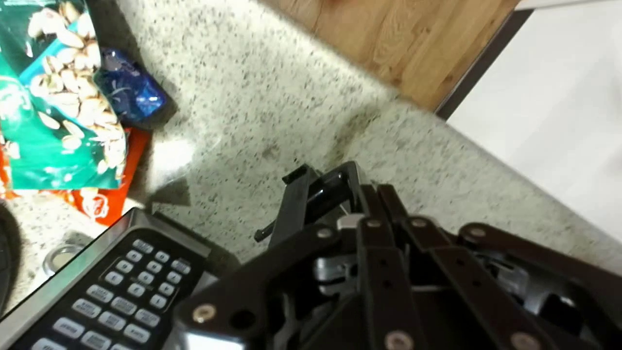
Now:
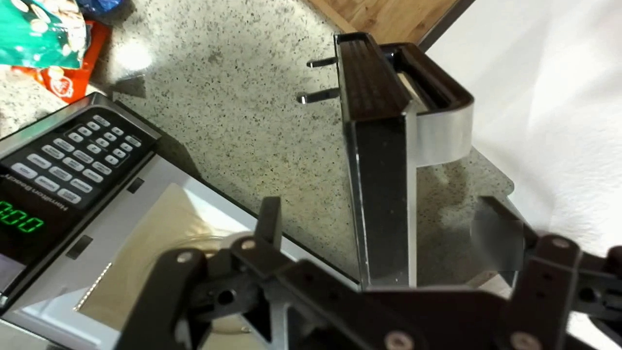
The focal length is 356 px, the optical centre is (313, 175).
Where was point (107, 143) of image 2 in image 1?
[151, 277]
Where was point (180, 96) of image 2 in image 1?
[230, 198]
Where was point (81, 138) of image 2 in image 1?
[121, 277]
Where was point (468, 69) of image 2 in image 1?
[521, 119]
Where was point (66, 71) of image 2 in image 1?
[101, 189]
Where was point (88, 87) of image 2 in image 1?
[125, 203]
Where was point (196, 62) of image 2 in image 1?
[248, 159]
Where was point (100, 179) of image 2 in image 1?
[147, 335]
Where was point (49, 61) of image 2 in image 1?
[82, 180]
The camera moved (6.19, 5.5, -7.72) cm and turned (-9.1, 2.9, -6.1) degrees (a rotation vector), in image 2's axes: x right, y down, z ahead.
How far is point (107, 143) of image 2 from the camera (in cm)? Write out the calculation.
In image 1: (151, 277)
Lens distortion: small
With the camera's turn undone = (151, 277) rotated by (9.1, -2.9, 6.1) degrees = (127, 201)
Parallax in y = 201 - 143 = 58 px
Pixels from centre = 201 - 175 = 26 px
Depth = (focal length * move down - pixels from centre * move ahead) / parallax = (356 * 5.5 - 26 * (-7.72)) / 58 = (1958 - (-200.72)) / 58 = 2158.72 / 58 = 37.2 cm
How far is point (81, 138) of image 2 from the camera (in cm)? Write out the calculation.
In image 1: (121, 277)
Lens distortion: small
With the camera's turn undone = (121, 277) rotated by (9.1, -2.9, 6.1) degrees = (96, 198)
Parallax in y = 198 - 138 = 60 px
Pixels from centre = 198 - 175 = 23 px
Depth = (focal length * move down - pixels from centre * move ahead) / parallax = (356 * 5.5 - 23 * (-7.72)) / 60 = (1958 - (-177.56)) / 60 = 2135.56 / 60 = 35.6 cm
